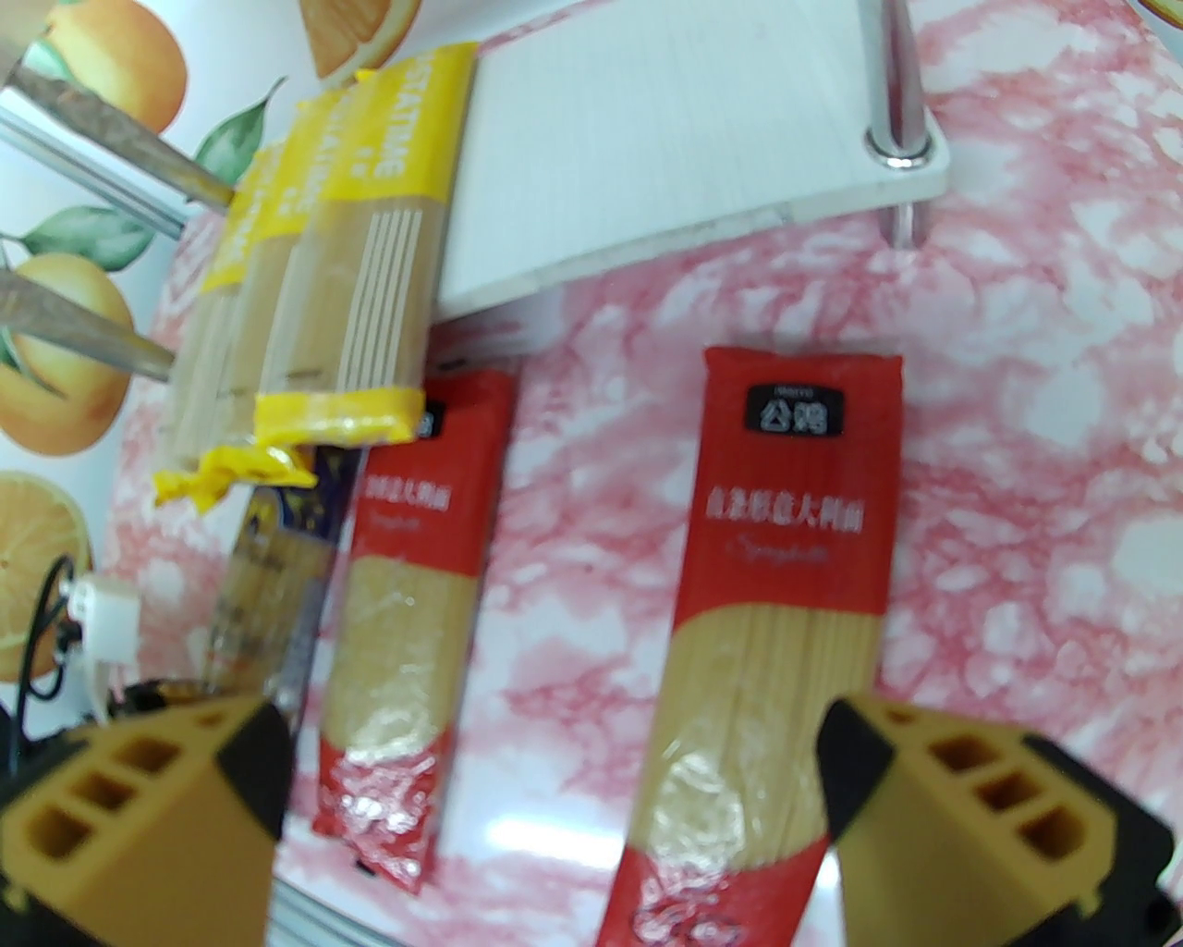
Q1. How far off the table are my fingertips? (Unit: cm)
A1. 16.9

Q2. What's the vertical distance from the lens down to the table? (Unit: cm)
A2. 25.8

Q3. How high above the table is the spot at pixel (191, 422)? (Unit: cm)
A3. 9.8

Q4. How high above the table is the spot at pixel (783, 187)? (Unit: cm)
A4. 6.5

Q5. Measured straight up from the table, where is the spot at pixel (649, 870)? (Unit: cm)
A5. 2.9

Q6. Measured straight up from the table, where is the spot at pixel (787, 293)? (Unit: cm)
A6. 0.0

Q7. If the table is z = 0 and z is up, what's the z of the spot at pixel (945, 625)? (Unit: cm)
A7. 0.0

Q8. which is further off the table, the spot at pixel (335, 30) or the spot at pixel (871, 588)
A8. spot at pixel (335, 30)

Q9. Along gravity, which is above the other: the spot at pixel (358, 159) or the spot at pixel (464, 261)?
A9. spot at pixel (358, 159)

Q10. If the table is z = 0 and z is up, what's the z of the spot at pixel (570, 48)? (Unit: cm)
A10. 6.6

